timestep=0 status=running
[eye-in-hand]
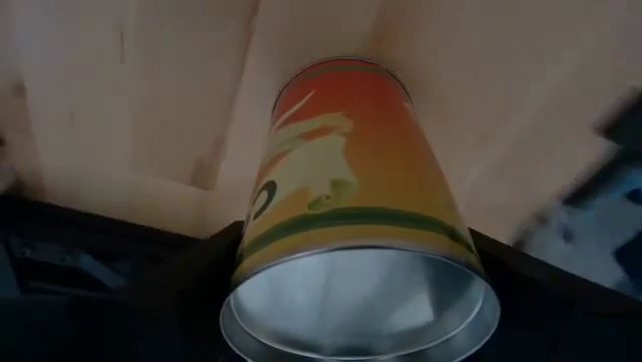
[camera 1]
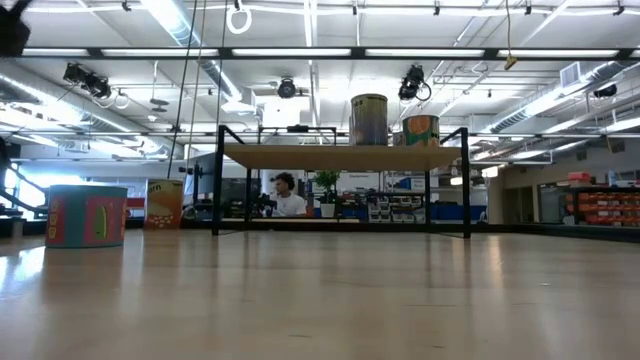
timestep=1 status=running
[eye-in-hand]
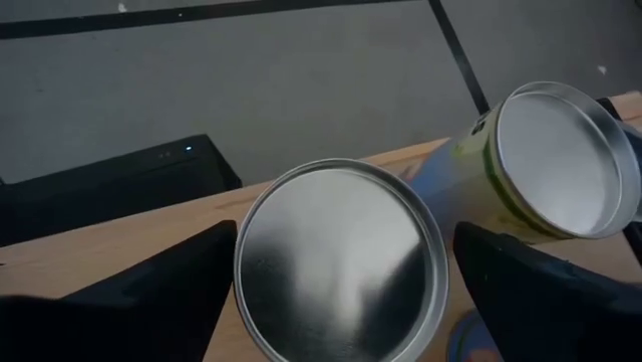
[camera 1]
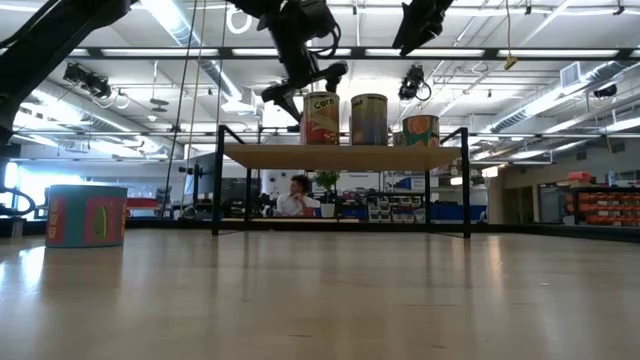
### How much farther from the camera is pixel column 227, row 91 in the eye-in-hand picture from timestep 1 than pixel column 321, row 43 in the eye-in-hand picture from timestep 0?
43.4 in.

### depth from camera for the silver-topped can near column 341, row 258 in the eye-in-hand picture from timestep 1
4.4 in.

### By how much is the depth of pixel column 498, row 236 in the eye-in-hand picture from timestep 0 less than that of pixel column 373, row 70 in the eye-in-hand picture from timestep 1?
46.0 in.

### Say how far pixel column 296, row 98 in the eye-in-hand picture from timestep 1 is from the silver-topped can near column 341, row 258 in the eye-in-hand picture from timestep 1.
49.4 in.

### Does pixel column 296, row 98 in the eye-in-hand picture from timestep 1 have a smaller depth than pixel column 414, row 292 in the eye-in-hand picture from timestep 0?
No.

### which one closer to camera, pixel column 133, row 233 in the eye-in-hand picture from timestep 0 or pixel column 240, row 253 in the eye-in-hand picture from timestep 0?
Pixel column 240, row 253 in the eye-in-hand picture from timestep 0.

